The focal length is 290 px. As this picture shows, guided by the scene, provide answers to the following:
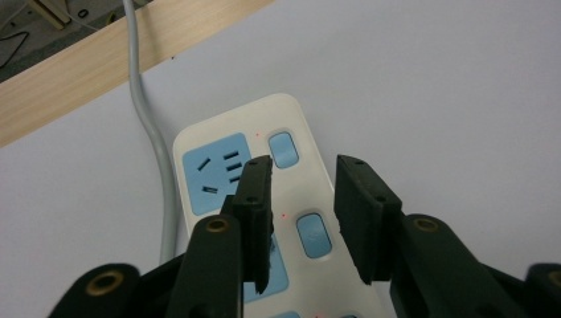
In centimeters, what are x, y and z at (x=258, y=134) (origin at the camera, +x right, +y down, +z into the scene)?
(-1.1, -1.2, 14.4)

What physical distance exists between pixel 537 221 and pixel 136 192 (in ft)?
0.710

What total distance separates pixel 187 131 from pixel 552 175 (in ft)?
0.608

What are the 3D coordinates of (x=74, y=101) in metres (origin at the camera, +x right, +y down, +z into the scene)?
(-0.178, -0.050, 0.247)

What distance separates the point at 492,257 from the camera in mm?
133

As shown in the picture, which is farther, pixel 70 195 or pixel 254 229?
pixel 70 195

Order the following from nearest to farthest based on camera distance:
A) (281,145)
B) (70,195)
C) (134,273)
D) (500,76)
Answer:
(134,273) < (281,145) < (500,76) < (70,195)

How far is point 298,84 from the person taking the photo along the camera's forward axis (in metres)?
0.185

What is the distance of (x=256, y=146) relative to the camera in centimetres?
14.2

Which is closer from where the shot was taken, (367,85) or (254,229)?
(254,229)

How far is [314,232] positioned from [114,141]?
0.154 m

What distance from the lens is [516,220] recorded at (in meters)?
0.137

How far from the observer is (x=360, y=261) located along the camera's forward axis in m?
0.080

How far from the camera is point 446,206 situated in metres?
0.144

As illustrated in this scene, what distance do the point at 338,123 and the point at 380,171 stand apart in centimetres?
3.7

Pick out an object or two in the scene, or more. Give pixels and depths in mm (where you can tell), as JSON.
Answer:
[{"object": "grey cord", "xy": [152, 133]}, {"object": "power strip", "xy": [290, 191], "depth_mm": 131}]

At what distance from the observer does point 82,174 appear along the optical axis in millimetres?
192

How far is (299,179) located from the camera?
0.133 metres
